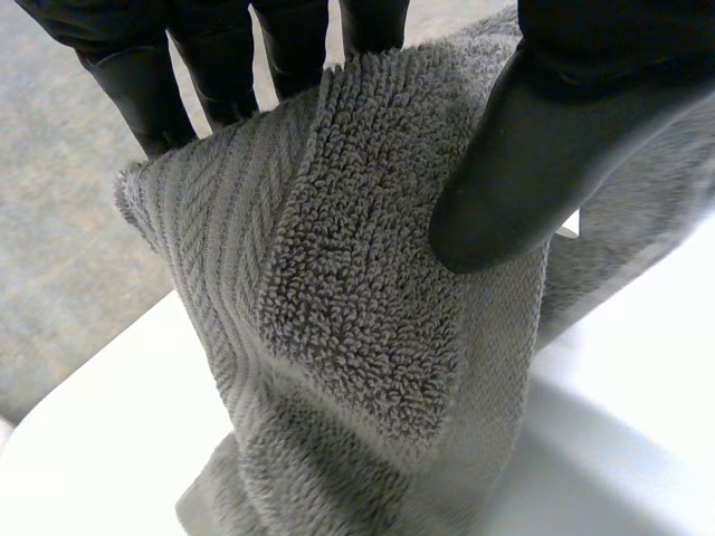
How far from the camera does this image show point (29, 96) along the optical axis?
53.2cm

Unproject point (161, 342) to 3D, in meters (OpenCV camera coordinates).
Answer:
(-0.235, 0.084, 0.522)

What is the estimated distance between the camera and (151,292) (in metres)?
0.632

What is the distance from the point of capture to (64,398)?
1.796ft

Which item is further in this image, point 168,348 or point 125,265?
point 125,265

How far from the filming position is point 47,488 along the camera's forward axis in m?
0.399

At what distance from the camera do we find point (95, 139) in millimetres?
569

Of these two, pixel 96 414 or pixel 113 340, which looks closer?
pixel 96 414

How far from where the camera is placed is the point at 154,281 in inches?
24.88

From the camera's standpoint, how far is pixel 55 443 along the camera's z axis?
18.24 inches

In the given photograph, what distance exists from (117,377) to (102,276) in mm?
169

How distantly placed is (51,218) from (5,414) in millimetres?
270

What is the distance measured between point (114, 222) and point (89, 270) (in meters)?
0.074

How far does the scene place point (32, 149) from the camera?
1.782 feet

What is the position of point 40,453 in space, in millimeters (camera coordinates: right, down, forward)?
(-337, 194, 461)

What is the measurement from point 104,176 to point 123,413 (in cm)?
32.3

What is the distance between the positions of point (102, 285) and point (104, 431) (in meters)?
0.249

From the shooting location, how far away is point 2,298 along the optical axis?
560 millimetres

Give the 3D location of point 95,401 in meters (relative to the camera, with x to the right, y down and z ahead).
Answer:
(-0.298, 0.147, 0.493)

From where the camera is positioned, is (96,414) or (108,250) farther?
(108,250)

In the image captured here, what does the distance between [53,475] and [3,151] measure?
1.276 ft
